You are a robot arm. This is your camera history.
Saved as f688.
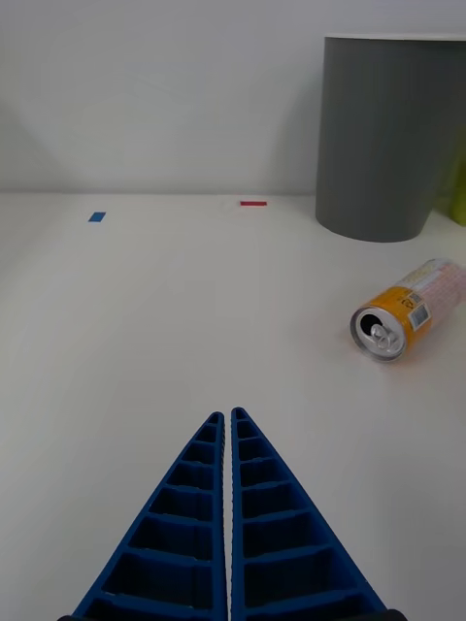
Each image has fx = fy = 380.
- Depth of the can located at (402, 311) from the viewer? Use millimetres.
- Approximately 308 mm.
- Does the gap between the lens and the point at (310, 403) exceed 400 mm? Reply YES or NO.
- NO.
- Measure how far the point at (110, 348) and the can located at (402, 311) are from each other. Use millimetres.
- Approximately 252 mm.
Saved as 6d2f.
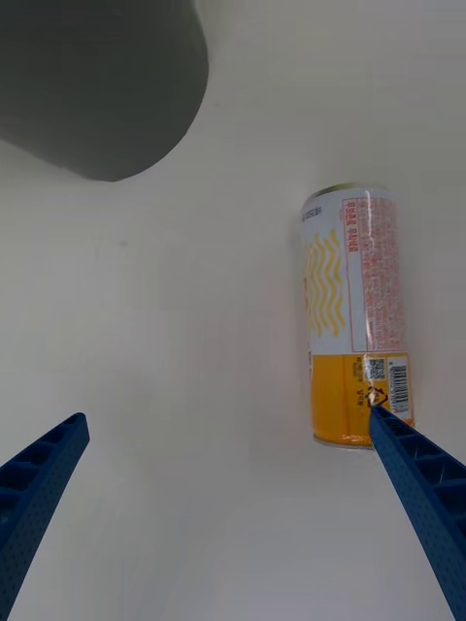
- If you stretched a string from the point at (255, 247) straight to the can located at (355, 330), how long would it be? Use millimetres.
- Approximately 101 mm.
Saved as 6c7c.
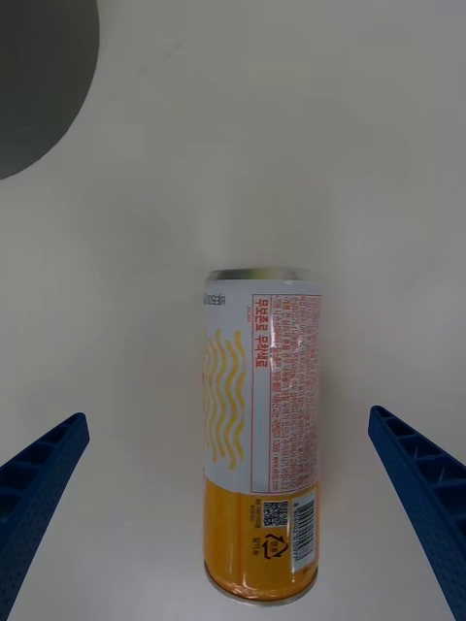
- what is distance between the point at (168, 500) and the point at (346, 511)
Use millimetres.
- Approximately 94 mm.
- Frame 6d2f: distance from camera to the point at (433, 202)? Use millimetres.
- Approximately 225 mm.
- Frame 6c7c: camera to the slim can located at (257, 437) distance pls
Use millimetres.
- Approximately 147 mm.
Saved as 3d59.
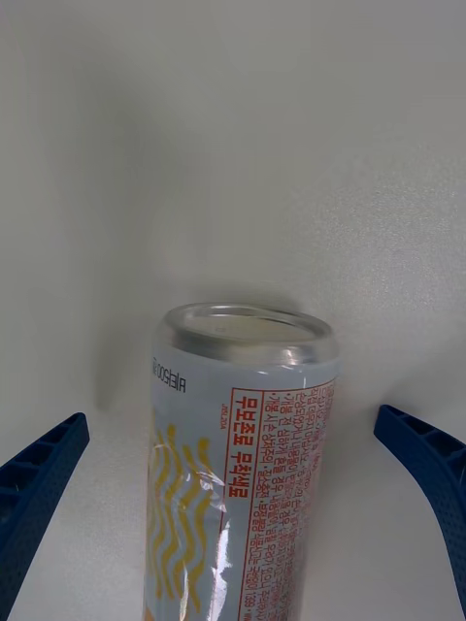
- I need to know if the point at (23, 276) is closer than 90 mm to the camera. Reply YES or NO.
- NO.
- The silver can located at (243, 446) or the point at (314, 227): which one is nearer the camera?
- The silver can located at (243, 446).
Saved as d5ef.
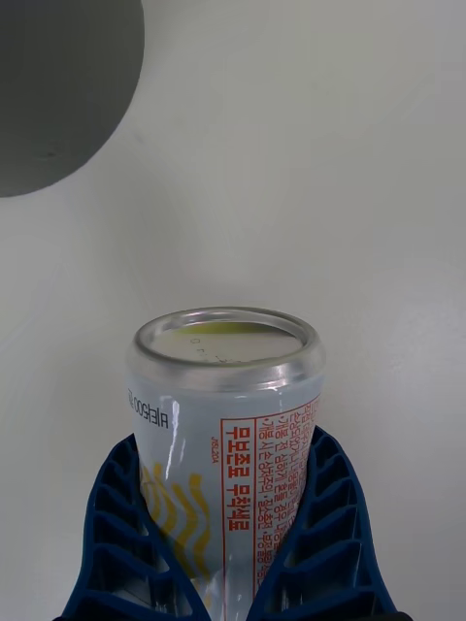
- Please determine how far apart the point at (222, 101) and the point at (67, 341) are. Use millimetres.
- Approximately 146 mm.
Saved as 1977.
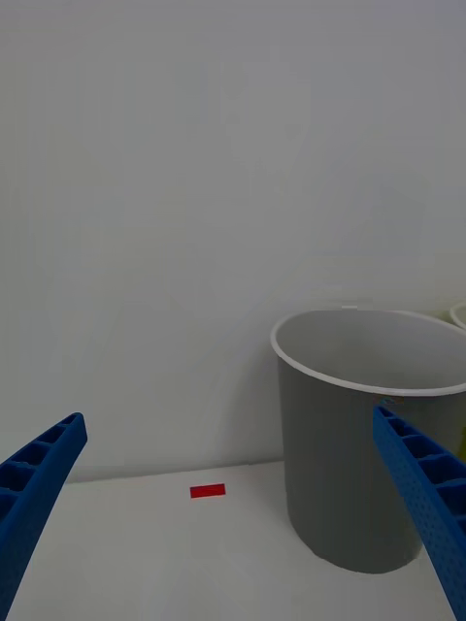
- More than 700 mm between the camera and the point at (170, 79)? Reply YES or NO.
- NO.
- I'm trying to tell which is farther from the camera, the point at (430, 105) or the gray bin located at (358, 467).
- The point at (430, 105).
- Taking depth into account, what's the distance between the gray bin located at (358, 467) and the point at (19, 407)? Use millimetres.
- Approximately 412 mm.
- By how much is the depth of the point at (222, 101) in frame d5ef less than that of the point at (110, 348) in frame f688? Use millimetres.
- 153 mm.
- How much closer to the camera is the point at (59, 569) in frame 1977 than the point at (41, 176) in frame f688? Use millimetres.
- 252 mm.
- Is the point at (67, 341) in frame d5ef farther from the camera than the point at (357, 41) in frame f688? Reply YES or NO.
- NO.
